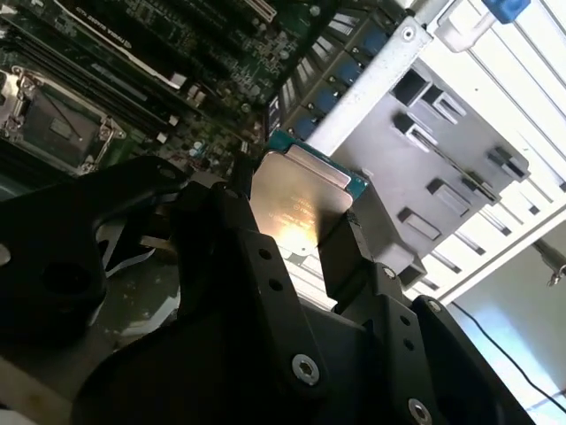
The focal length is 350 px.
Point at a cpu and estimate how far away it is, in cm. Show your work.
Location: (295, 205)
Edge pixels: (255, 173), (337, 221)
Apparent size = sqrt((337 - 255)^2 + (221 - 173)^2) = 95 px
True size ≈ 4.0 cm
Distance from the camera = focal length * true size / apparent size = 350 * 4.0 / 95 = 14.7 cm
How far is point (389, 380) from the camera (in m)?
0.071
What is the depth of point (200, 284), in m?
0.096
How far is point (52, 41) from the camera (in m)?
0.290
